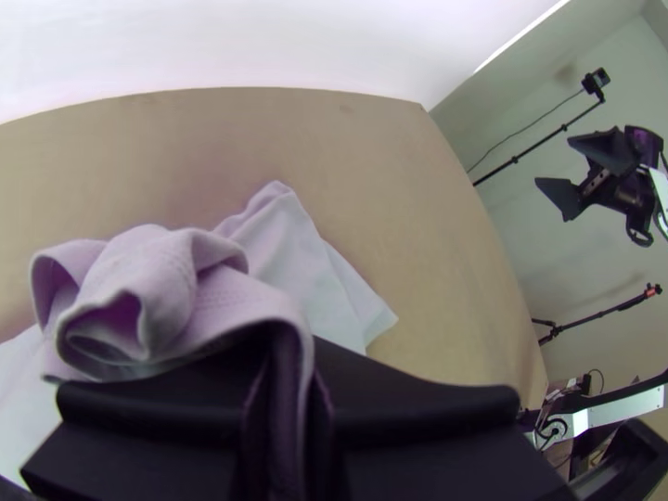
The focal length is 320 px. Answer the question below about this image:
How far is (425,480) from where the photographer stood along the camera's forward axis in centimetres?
3.3

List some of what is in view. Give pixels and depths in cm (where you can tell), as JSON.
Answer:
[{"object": "tabletop", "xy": [393, 177], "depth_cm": 46.9}, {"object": "t-shirt", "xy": [144, 282]}]

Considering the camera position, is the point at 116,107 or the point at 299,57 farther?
the point at 299,57

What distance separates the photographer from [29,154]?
173 millimetres

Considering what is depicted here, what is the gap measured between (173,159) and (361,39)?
359 millimetres

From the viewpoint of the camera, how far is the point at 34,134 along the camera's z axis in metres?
0.18

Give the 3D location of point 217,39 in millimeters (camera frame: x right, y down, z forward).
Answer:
(-123, -243, 290)

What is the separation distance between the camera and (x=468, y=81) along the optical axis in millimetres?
799

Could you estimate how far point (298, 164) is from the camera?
35.8 cm

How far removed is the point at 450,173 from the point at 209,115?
48.2 centimetres

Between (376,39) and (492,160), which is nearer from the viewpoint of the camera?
(376,39)

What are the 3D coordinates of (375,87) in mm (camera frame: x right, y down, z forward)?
(93, -332, 595)

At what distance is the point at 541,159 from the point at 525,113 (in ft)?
0.84

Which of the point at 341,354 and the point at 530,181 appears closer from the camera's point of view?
the point at 341,354

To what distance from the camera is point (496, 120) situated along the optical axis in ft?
4.67

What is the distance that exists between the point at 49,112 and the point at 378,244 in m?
0.40

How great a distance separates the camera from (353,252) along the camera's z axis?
357 millimetres

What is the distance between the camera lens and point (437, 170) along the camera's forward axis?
1.895 feet
